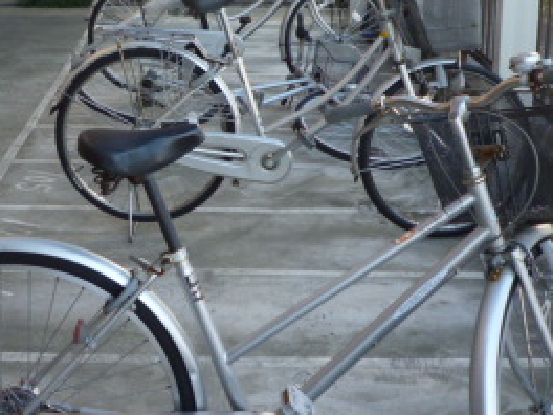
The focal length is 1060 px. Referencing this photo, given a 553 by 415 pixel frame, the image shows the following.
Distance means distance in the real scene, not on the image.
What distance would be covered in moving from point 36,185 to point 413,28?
1.94 metres

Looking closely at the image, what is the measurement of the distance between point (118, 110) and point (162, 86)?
0.37 meters

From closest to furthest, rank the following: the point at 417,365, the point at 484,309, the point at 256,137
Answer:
1. the point at 484,309
2. the point at 417,365
3. the point at 256,137

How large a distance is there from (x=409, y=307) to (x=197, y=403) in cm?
50

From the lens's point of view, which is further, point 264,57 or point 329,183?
point 264,57

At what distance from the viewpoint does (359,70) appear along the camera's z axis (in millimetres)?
4836

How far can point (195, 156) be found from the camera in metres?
4.24

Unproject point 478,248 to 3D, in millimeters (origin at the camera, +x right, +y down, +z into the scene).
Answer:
(433, 85, 2327)

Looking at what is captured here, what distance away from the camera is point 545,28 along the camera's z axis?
4895 millimetres

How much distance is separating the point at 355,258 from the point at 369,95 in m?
0.88

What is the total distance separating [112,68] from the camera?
184 inches

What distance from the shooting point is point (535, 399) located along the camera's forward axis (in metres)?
2.44

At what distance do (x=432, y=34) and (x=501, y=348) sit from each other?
2.42m

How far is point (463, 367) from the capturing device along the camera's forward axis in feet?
11.3

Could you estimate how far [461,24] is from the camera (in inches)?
178

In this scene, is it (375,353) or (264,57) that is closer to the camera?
(375,353)

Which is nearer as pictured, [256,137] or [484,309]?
[484,309]

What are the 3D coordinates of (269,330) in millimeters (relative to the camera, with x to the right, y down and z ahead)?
(-18, 276, 2450)

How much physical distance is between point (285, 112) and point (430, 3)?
1013 millimetres

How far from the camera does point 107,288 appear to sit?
7.21 ft

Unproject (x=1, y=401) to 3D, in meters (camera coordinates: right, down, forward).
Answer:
(-0.58, 0.41, 2.26)

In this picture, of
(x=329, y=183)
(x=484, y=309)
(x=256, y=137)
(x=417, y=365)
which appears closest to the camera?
(x=484, y=309)

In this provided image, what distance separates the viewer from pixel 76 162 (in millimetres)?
4812
